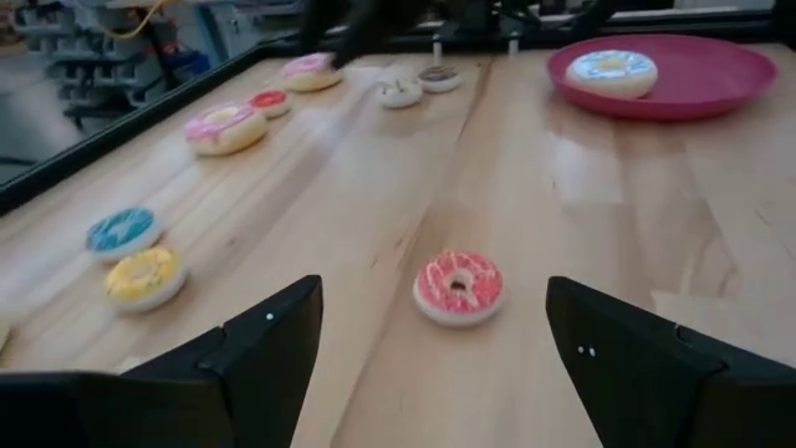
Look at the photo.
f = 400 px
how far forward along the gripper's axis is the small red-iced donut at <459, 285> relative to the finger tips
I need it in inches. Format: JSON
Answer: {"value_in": 4.1}
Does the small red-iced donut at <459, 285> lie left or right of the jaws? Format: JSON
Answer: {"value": "right"}
